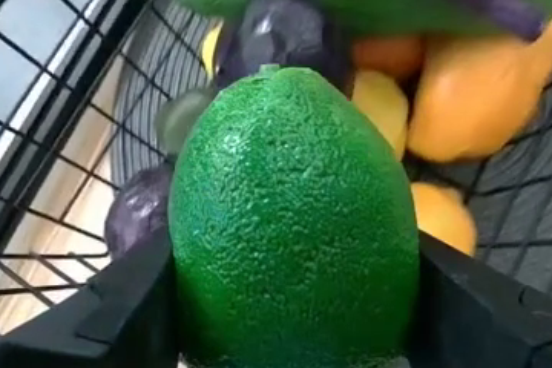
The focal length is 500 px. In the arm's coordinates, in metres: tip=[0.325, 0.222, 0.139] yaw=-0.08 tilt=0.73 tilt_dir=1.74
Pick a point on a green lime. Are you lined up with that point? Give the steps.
Green lime: pixel (292, 241)
Going straight down, the gripper lands at: (297, 247)
Offset right in the image: about 0.003 m
Offset up in the image: about -0.005 m
Image right, in the arm's axes = (cos(yaw), sin(yaw)) = (cos(-0.08), sin(-0.08)) = (0.997, -0.080)
Image up, in the arm's axes = (-sin(yaw), cos(yaw)) = (0.080, 0.997)
Move = offset right * image right + offset up * image up = 0.003 * (0.997, -0.080) + (-0.005) * (0.080, 0.997) = (0.003, -0.005) m
Target = tip + move = (0.325, 0.222) + (0.003, -0.005) = (0.328, 0.217) m
Distance to move = sqrt(0.003^2 + (-0.005)^2) = 0.006 m
Lined up (within 0.02 m)? 0.006 < 0.02, so yes
